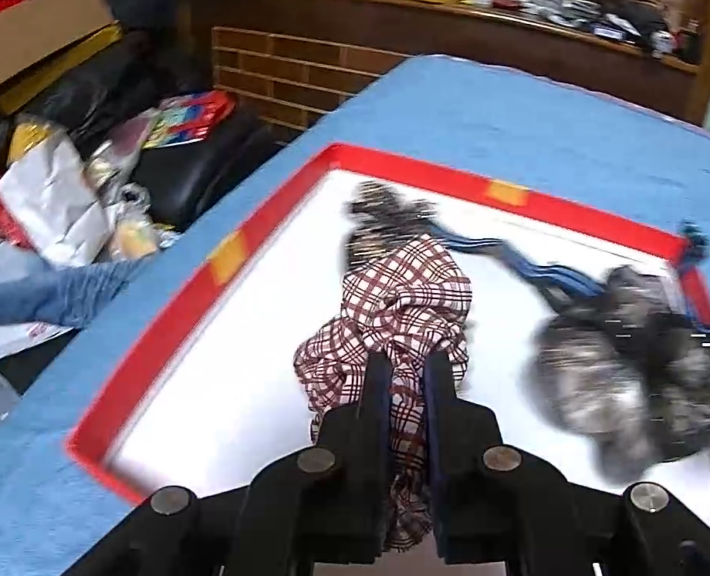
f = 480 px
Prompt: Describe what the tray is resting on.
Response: A surface covered in blue cloth.

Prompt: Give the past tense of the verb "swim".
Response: Swam.

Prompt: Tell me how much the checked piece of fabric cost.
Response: Can't tell from the photo.

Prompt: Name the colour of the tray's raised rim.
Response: Mostly red, with yellow patches.

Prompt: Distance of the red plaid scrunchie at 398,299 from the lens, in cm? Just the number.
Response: 13.3

